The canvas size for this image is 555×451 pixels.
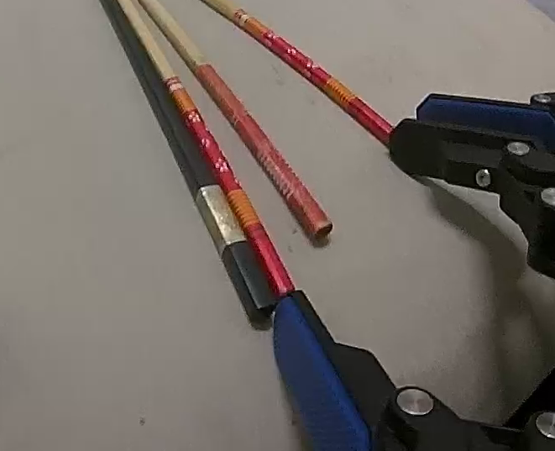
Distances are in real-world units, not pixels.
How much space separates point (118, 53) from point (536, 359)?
0.186 m

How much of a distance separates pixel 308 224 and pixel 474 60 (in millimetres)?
151

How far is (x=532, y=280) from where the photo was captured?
0.160m

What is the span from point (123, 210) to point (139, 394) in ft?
0.179

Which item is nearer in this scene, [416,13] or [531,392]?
[531,392]

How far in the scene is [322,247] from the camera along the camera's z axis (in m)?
0.150

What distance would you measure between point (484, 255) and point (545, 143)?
1.69 inches

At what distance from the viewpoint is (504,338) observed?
0.144m

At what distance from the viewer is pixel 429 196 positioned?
17.3 centimetres

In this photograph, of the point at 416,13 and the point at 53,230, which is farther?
the point at 416,13

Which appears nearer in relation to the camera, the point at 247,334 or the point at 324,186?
the point at 247,334

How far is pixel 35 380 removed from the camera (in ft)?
0.351

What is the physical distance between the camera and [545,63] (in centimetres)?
26.0

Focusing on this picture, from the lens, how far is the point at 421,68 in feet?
0.731

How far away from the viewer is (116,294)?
12.6cm

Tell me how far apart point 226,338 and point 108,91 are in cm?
10.0

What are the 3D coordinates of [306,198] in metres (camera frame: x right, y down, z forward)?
(0.009, -0.008, 0.153)

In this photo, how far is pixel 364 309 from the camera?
141mm

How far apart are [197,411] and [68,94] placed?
0.390 ft

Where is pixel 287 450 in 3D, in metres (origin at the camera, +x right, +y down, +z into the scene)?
(0.005, 0.052, 0.113)

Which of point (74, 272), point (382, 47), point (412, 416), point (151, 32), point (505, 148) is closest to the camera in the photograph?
point (412, 416)

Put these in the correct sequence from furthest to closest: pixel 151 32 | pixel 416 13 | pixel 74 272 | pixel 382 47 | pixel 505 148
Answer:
1. pixel 416 13
2. pixel 382 47
3. pixel 151 32
4. pixel 505 148
5. pixel 74 272

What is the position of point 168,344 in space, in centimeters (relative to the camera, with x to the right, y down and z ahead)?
(-2.5, 2.9, 12.2)
